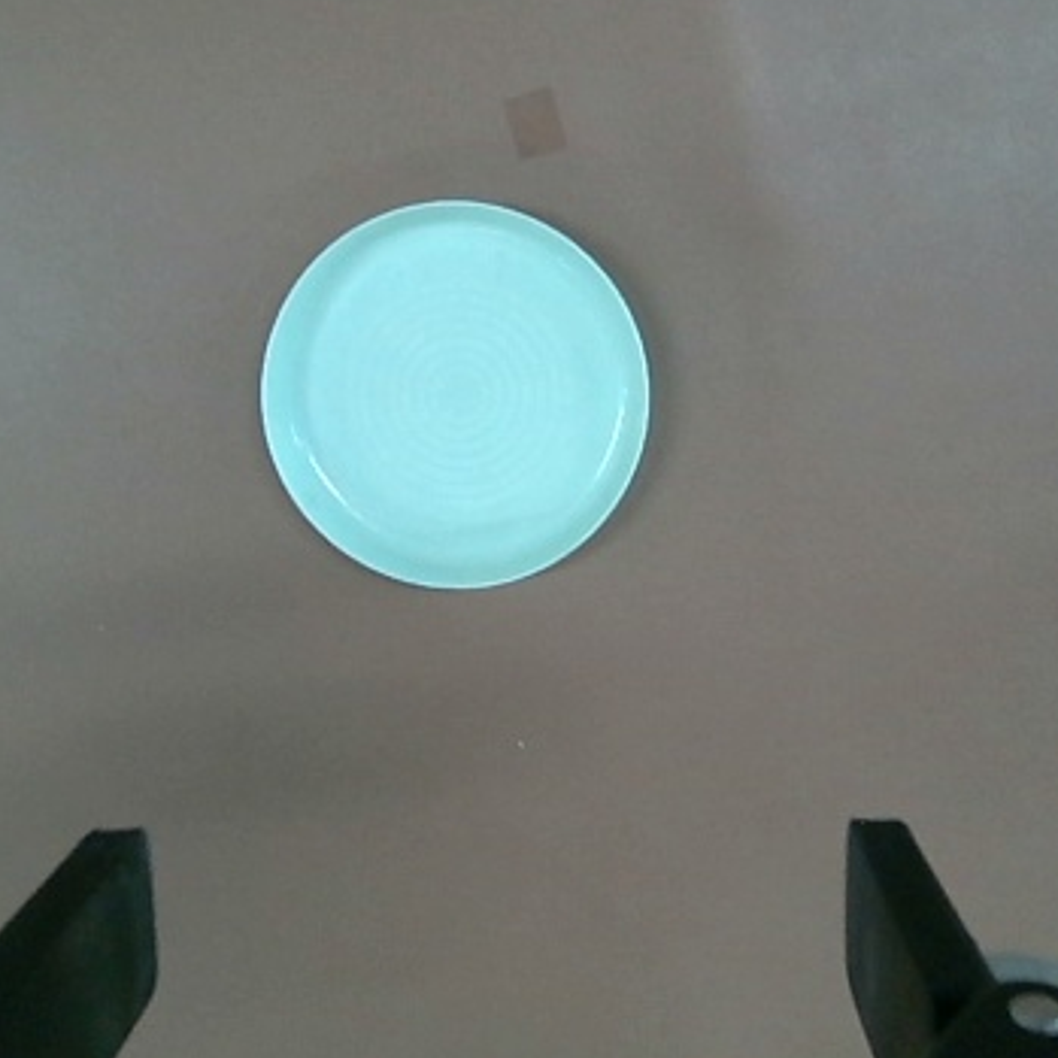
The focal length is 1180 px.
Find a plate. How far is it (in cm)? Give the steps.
Location: (453, 374)
Edges: (262, 394), (647, 394)
Span in pixels = 647 - 262 = 385 px
Physical span ~ 18.7 cm
Depth = focal length * physical span / span in pixels = 1180 * 18.7 / 385 = 57.3 cm
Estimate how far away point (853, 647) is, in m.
0.58
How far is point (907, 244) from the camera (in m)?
0.56
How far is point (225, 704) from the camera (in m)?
0.59
